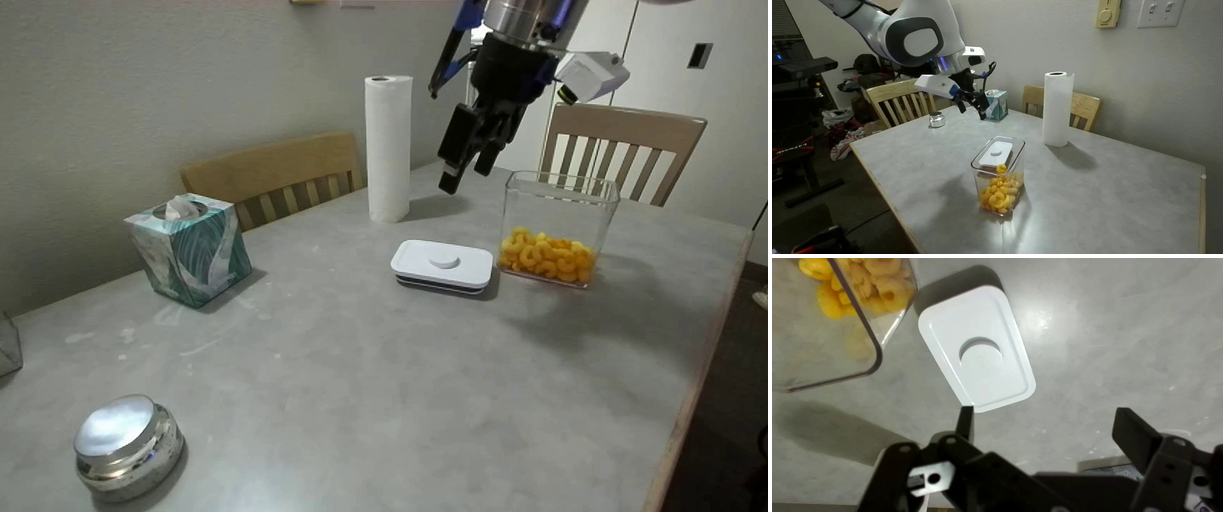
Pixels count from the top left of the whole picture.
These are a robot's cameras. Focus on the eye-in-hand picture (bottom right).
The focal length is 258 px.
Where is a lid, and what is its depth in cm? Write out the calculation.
Pixel: (951, 316)
Opposite edges: (939, 366), (1020, 335)
Apparent size = √((1020 − 939)² + (366 − 335)²) = 87 px
True size ≈ 10.5 cm
Distance from the camera = focal length × true size / apparent size = 258 × 10.5 / 87 = 31.1 cm
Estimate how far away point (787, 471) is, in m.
0.48
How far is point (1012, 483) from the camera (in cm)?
8.3
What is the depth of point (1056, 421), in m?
0.43
